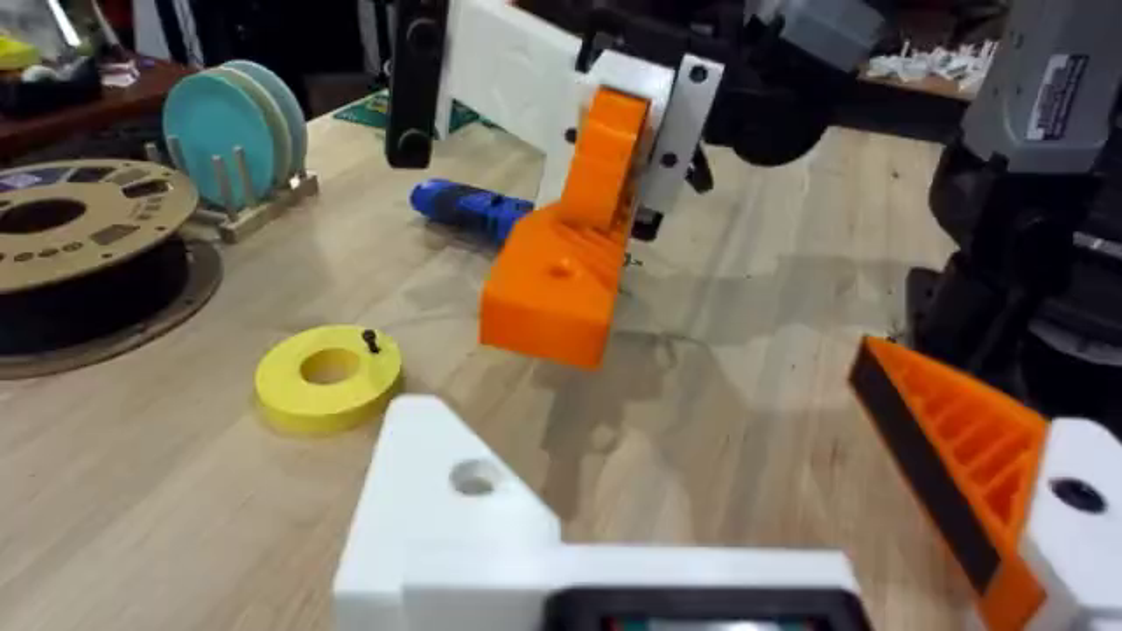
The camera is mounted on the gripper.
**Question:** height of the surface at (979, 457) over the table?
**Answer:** 6.5 in

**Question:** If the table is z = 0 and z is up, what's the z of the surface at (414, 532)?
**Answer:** 7.8 in

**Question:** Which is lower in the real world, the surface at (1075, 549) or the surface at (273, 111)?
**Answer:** the surface at (273, 111)

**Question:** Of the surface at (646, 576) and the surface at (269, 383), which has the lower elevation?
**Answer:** the surface at (269, 383)

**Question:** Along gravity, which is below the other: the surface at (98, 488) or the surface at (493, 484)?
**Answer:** the surface at (98, 488)

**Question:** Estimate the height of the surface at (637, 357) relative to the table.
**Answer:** 0.0 in

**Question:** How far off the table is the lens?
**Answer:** 11.1 in

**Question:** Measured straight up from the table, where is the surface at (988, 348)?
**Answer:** 1.7 in

